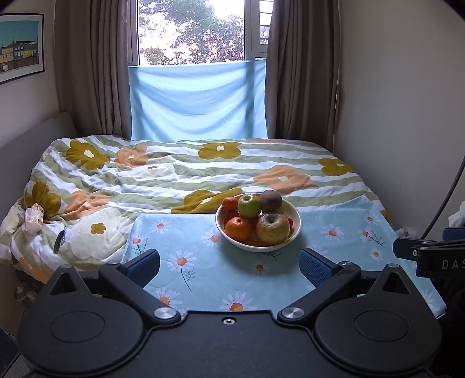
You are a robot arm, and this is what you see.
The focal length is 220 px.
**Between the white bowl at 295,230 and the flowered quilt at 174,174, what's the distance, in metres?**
0.799 m

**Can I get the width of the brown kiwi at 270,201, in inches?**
1.9 in

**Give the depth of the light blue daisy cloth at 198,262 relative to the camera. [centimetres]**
43.3 cm

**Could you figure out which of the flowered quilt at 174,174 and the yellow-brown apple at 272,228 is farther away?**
the flowered quilt

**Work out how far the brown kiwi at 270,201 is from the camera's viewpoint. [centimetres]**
46.0 cm

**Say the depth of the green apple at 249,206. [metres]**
0.463 m

